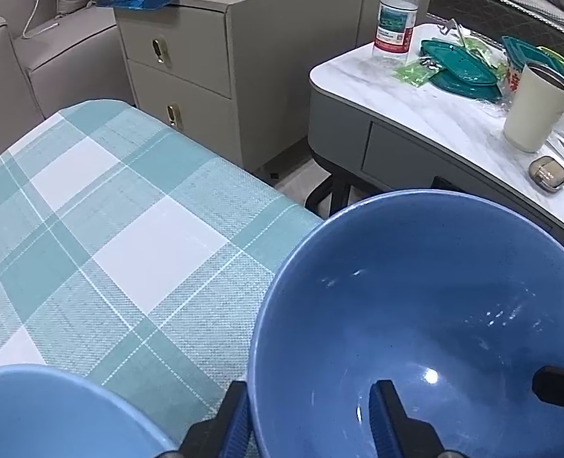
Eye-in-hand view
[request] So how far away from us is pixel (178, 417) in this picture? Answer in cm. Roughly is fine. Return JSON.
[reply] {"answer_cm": 18}
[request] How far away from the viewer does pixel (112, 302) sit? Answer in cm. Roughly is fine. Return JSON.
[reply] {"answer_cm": 23}
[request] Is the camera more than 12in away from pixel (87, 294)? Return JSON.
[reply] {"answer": false}
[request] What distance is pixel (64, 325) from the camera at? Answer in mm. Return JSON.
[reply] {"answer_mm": 215}
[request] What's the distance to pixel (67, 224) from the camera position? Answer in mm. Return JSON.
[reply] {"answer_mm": 272}
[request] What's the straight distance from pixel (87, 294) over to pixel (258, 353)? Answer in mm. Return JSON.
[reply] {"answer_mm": 170}
